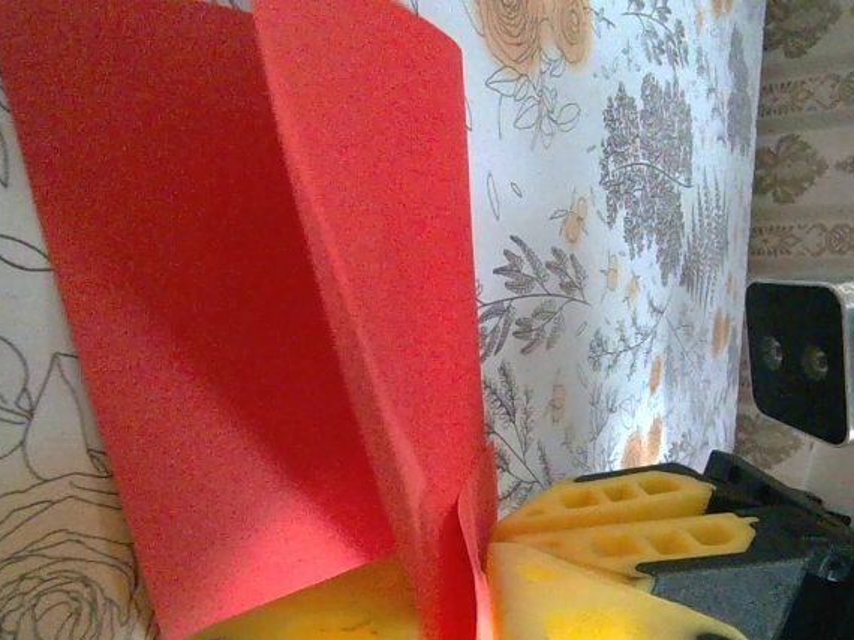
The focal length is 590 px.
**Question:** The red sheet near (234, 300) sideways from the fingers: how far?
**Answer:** Left by 36 millimeters

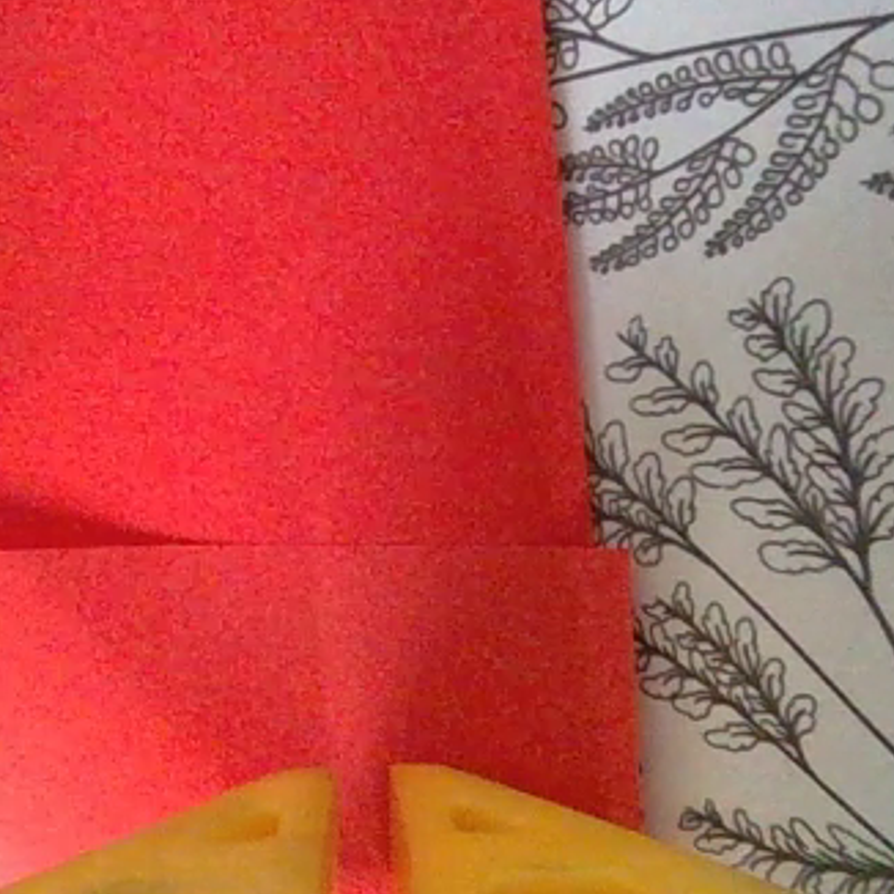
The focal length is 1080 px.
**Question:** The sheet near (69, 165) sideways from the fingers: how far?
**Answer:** Left by 30 millimeters

